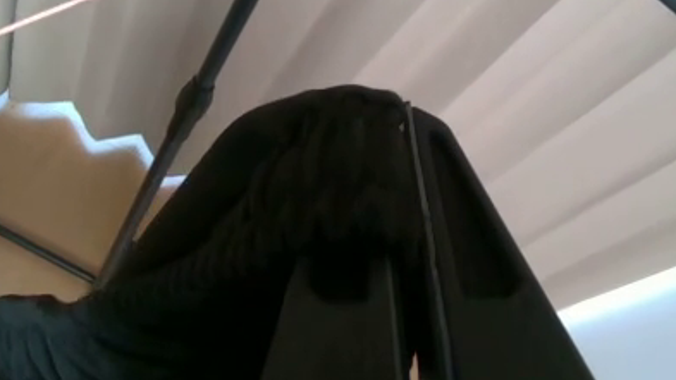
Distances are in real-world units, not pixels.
Q: So how far is the point at column 668, row 45 from the point at column 539, row 243? A rough figure will do.
A: 56 cm or so.
Q: So how far is the point at column 554, row 164 from the point at column 528, row 138? A rough figure will do.
A: 8 cm or so.
Q: So how far is the point at column 551, row 145 from the point at column 645, row 91? A rough figure will do.
A: 19 cm or so.
